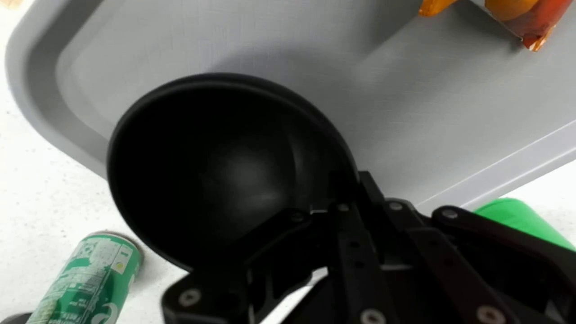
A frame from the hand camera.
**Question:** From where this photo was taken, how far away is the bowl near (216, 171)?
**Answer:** The bowl near (216, 171) is at a depth of 7.9 in.

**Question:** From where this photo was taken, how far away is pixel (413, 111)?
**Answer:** Pixel (413, 111) is at a depth of 9.2 in.

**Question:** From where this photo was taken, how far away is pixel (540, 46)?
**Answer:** Pixel (540, 46) is at a depth of 7.7 in.

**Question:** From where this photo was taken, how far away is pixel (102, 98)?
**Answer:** Pixel (102, 98) is at a depth of 8.7 in.

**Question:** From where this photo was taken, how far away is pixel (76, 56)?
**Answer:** Pixel (76, 56) is at a depth of 8.1 in.

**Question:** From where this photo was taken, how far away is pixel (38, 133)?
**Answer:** Pixel (38, 133) is at a depth of 9.4 in.

